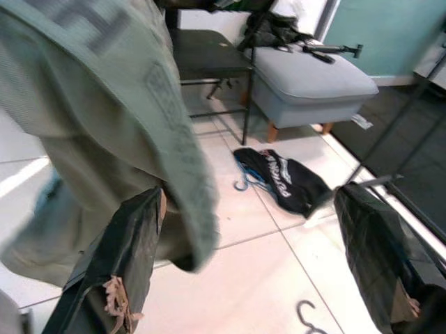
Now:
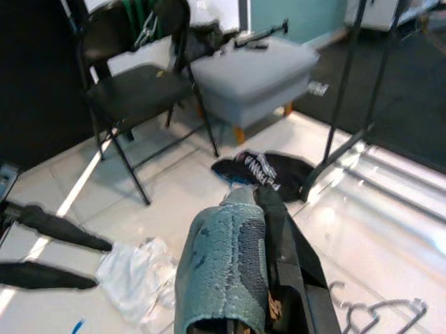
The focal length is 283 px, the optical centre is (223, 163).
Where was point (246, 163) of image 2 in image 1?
[268, 160]
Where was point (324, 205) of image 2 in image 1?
[323, 230]
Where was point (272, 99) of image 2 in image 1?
[315, 113]
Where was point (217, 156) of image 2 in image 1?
[242, 144]
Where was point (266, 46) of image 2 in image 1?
[332, 62]
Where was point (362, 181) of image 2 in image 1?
hidden
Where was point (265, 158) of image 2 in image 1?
[286, 165]
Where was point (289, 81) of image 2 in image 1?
[340, 103]
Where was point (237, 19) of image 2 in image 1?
[315, 27]
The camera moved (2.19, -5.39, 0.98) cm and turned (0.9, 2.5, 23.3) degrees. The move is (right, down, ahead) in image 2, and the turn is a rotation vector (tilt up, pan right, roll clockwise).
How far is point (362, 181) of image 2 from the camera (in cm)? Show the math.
Match in image 1: hidden, so can't triangulate
Depth ≈ 110.0 cm
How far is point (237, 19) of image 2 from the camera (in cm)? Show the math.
Match in image 1: (315, 27)
Lens distortion: small
Corrected for the turn = (315, 27) rotated by (-0.9, -2.5, -23.3) degrees = (242, 11)
Shift in y = 11 − 19 = -8 px, too small to triangulate
Depth ≈ 151.7 cm
